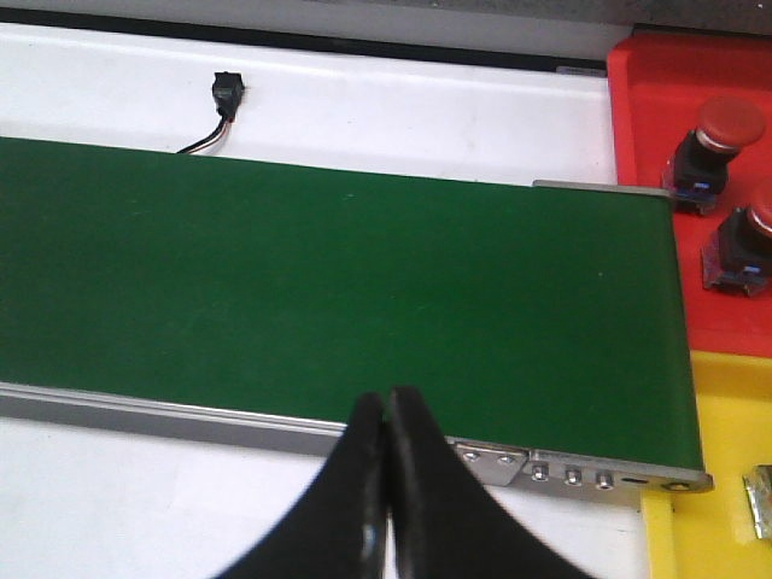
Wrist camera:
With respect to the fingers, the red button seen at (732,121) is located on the right.
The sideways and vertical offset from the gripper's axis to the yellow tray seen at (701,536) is 161 mm to the right and 161 mm down.
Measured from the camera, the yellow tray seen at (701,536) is 306 mm away.
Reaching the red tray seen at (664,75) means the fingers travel 212 mm to the right, 55 mm up and 373 mm forward.
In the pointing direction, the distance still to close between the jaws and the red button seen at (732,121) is 250 mm.
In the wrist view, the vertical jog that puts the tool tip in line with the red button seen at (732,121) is 34 mm up.
